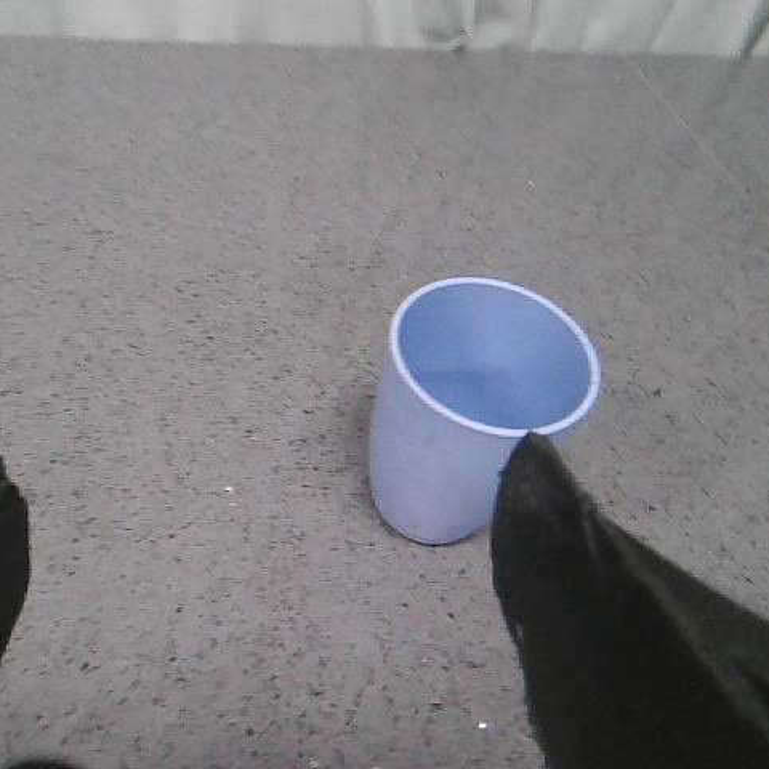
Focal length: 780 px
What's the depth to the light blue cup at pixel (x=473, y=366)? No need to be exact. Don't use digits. thirty-five centimetres
